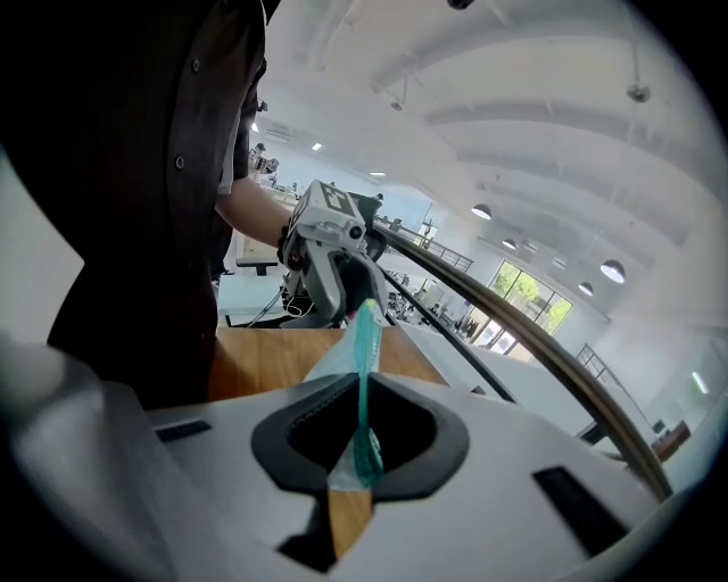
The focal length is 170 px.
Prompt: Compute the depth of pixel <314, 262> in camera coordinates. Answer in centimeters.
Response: Pixel <314, 262> lies at roughly 16.6 cm from the camera.

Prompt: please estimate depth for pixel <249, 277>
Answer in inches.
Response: From where the picture was taken, pixel <249, 277> is about 35.4 in away.

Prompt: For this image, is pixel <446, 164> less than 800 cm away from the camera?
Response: yes

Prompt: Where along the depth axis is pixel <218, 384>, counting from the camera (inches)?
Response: From the viewpoint of this photo, pixel <218, 384> is 9.9 in away.

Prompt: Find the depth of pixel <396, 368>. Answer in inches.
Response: Along the camera's viewing axis, pixel <396, 368> is 18.6 in out.

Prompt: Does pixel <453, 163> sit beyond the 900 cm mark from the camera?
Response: no

